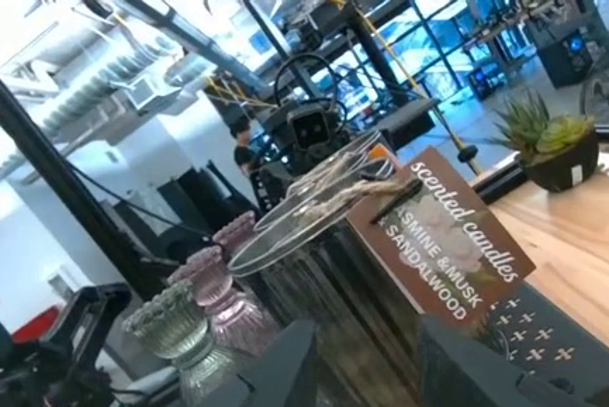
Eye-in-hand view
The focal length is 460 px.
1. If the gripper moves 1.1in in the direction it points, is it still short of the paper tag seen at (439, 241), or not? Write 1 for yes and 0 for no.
1
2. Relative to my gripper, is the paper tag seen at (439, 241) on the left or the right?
From what I can see, right.
